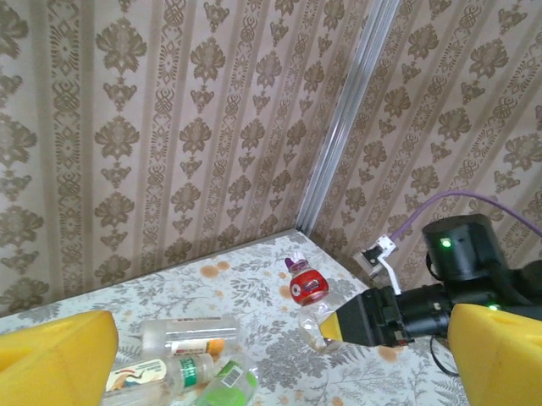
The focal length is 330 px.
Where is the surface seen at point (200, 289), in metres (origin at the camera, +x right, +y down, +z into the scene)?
(-0.152, 0.179, 0.682)

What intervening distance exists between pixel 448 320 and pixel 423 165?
0.47 meters

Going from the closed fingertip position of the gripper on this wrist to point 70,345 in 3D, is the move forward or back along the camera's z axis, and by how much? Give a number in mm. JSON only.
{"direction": "back", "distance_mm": 17}

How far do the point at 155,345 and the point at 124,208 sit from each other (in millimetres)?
242

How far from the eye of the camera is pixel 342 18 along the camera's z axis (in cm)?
70.6

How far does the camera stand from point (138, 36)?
460 mm

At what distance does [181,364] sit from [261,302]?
244mm

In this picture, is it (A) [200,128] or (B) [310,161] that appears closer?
(A) [200,128]

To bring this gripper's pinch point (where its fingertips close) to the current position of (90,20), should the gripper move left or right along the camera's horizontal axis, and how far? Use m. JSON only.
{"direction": "left", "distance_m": 0.234}

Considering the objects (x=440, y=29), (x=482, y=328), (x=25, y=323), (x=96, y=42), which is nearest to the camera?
(x=482, y=328)

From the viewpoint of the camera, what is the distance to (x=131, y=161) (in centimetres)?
55.1

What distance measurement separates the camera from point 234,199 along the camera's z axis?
2.546 feet

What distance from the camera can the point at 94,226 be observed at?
1.858ft

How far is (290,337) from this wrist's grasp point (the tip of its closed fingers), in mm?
588

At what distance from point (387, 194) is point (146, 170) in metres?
0.57

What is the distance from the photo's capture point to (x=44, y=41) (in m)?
0.39

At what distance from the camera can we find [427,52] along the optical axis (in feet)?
2.34

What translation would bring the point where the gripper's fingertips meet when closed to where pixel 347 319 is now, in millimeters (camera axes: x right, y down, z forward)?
(85, 102, 292)

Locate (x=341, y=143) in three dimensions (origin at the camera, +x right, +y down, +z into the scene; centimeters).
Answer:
(18.4, -16.4, 89.6)

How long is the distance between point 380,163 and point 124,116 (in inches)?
23.57

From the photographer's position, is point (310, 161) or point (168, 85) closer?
point (168, 85)

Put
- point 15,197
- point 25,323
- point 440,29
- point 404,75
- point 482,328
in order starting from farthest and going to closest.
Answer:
point 404,75 → point 440,29 → point 25,323 → point 15,197 → point 482,328

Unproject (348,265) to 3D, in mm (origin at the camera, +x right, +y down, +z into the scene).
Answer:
(216, 179, 956)

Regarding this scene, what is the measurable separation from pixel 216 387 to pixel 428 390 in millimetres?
415

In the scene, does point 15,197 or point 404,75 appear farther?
point 404,75

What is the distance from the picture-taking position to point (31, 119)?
42.6cm

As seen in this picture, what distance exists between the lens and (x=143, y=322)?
20.61 inches
